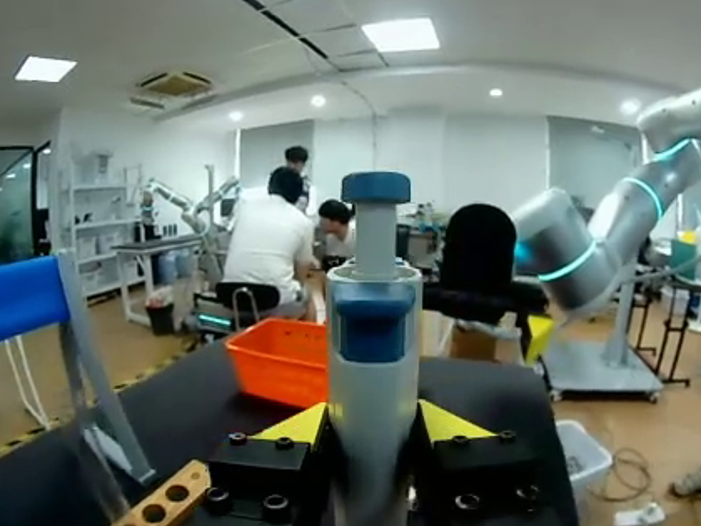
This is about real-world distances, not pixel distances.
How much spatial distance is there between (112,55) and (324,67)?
2.325 metres

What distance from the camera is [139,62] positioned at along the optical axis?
8.816ft

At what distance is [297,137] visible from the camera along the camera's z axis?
5.784 metres

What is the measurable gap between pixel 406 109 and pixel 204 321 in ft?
13.738

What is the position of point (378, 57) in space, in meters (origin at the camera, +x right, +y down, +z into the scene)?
(0.264, -2.169, 3.284)

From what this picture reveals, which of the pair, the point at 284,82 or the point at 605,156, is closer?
the point at 284,82

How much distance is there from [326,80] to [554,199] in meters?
3.932

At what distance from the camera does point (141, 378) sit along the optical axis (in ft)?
6.455

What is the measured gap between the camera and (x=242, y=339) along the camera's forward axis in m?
0.572

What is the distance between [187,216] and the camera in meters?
2.661

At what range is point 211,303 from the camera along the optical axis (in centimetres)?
269.8

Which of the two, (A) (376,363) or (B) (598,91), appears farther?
(B) (598,91)

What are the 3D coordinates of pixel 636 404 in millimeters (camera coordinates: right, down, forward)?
(1677, 832, 1455)

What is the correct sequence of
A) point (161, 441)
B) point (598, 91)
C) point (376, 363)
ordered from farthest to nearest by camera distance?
point (598, 91) → point (161, 441) → point (376, 363)

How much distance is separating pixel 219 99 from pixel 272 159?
190.6 centimetres

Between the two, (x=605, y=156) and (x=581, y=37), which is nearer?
(x=581, y=37)

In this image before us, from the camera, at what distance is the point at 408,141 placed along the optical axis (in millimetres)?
5107

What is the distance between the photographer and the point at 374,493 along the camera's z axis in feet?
0.296

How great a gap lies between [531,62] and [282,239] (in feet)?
10.658

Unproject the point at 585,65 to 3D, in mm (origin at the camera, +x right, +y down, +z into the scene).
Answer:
(2410, -2099, 2680)

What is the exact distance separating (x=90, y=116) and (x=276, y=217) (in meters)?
4.138

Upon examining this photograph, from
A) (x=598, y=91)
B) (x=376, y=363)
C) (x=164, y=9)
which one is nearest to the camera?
(x=376, y=363)

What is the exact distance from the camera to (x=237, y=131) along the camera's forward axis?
20.056 feet
